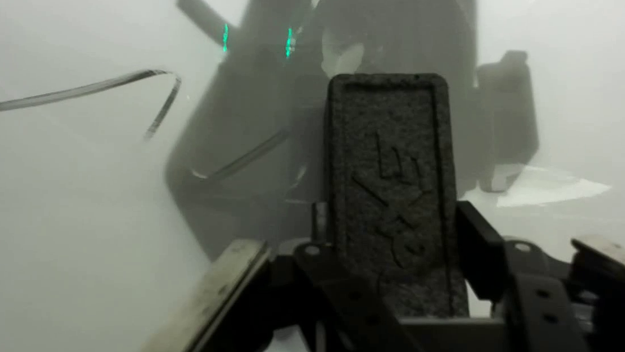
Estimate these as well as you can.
Q: Give the pixel coordinates of the dark grey block. Answer in JSON.
A: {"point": [387, 144]}
Q: Find the distance between the spot at pixel (311, 79) and the spot at pixel (398, 108). [centimetres] Answer in JSON.
A: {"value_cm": 7}
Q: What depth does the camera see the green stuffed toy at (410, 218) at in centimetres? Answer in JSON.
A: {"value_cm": null}
